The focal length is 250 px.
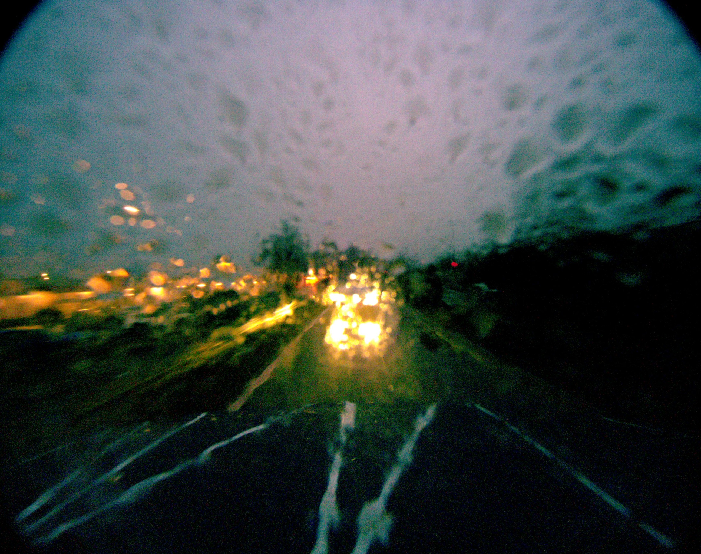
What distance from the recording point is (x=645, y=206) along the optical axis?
9.49 ft

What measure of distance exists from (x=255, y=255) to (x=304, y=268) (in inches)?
153

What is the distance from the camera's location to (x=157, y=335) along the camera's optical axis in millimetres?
16207

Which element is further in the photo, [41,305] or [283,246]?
[41,305]

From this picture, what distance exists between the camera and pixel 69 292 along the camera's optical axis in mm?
29401

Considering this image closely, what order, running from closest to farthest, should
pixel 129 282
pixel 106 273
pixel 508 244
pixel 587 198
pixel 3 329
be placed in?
pixel 587 198, pixel 508 244, pixel 3 329, pixel 129 282, pixel 106 273

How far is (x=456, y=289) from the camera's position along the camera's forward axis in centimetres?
2495

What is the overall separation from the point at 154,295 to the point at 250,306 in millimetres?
27270

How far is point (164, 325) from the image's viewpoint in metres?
18.7

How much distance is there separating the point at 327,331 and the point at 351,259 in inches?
1412

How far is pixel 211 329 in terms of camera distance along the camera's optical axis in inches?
754

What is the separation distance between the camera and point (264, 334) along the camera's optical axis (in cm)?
569

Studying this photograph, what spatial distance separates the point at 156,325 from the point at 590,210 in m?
23.8

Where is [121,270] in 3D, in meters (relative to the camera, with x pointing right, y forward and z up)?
(-59.81, 63.86, 2.38)

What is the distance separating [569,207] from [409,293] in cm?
1629

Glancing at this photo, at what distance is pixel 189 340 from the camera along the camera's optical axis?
1563 centimetres

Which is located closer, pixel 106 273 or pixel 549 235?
pixel 549 235

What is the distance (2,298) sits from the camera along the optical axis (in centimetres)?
2575

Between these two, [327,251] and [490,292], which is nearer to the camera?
[490,292]

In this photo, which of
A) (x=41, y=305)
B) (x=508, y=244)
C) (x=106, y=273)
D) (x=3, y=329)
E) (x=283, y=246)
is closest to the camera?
(x=508, y=244)

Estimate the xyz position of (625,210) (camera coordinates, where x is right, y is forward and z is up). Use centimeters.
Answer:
(344, 310, 87)

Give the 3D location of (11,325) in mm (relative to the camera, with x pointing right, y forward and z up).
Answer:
(-33821, 24470, -4557)

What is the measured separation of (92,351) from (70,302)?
1062 inches
